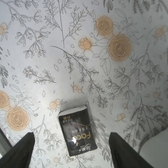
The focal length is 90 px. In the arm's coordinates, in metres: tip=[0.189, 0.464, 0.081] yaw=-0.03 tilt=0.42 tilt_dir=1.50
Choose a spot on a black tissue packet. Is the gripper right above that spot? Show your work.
Black tissue packet: at (77, 131)
Where the gripper would land: (71, 120)
Error right in the picture ≈ 0.008 m
Error up in the picture ≈ -0.016 m
Picture right, in the arm's axes = (cos(yaw), sin(yaw)) = (cos(-0.03), sin(-0.03)) = (1.000, -0.030)
Picture up, in the arm's axes = (-sin(yaw), cos(yaw)) = (0.030, 1.000)
Move = error right × picture right + error up × picture up = 0.008 × (1.000, -0.030) + (-0.016) × (0.030, 1.000) = (0.008, -0.016) m
New position = tip + move = (0.189, 0.464) + (0.008, -0.016) = (0.197, 0.448) m
Distance to move = √(0.008² + (-0.016)²) = 0.018 m
Lined up (within 0.02 m)? 0.018 < 0.02, so yes
